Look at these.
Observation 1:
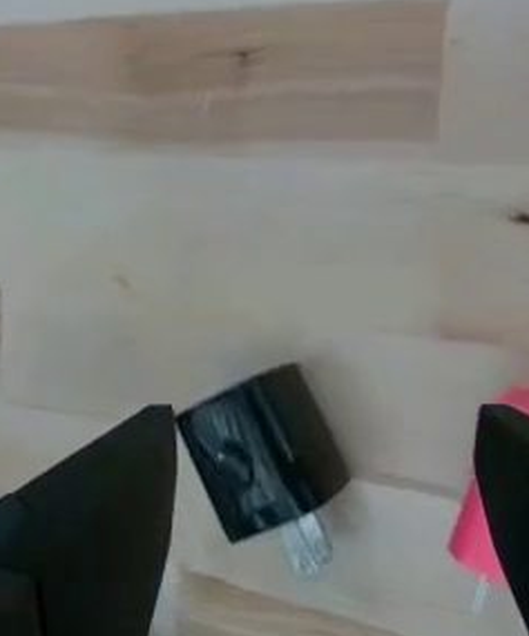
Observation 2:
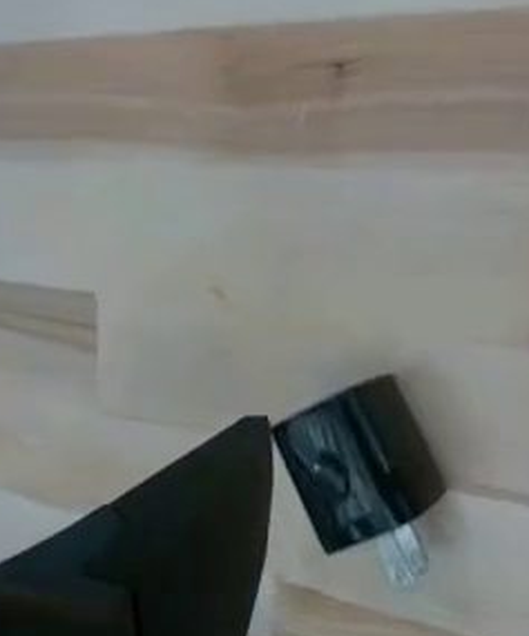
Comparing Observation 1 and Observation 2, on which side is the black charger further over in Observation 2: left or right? right
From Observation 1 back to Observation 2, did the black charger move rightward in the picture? yes
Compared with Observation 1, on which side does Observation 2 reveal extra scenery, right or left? left
